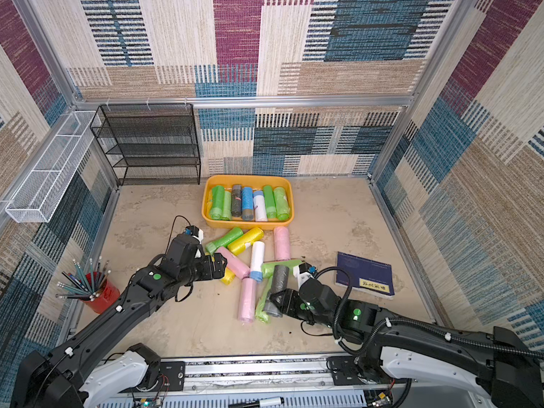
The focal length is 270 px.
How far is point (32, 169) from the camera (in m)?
0.723
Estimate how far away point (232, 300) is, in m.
0.890
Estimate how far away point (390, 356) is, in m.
0.629
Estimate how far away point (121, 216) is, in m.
1.115
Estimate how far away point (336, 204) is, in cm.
114.1
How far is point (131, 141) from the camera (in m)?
1.104
